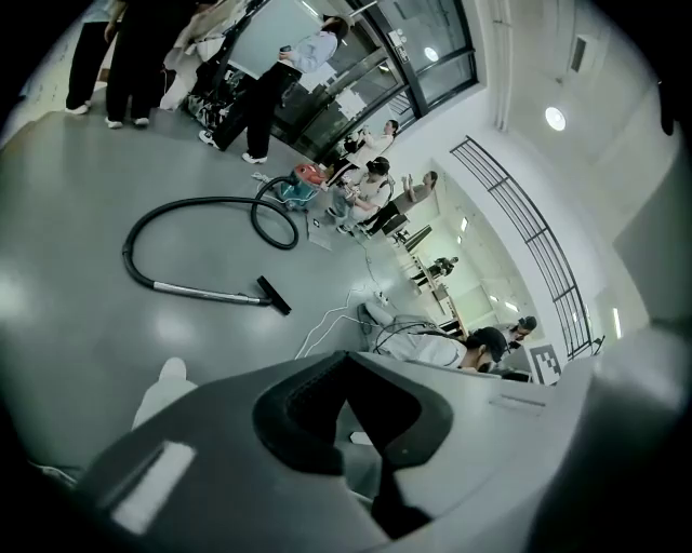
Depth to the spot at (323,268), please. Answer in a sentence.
The spot at (323,268) is at a depth of 1401 mm.
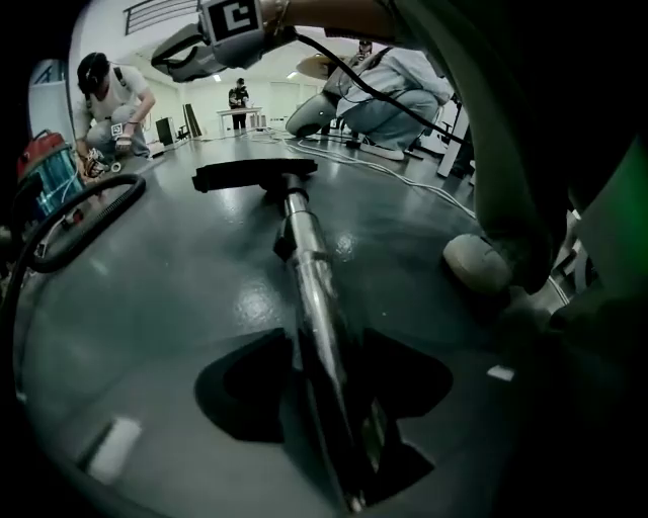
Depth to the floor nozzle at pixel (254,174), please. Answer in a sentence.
The floor nozzle at pixel (254,174) is at a depth of 194 mm.
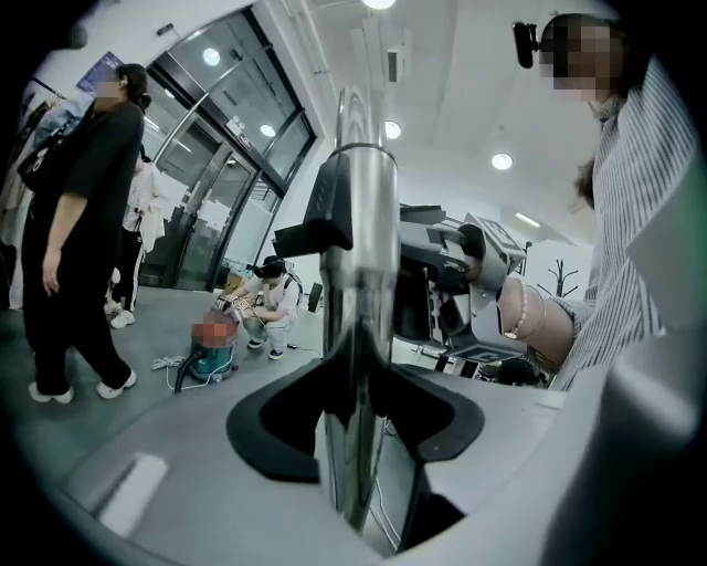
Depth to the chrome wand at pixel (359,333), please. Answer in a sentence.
The chrome wand at pixel (359,333) is at a depth of 85 mm.
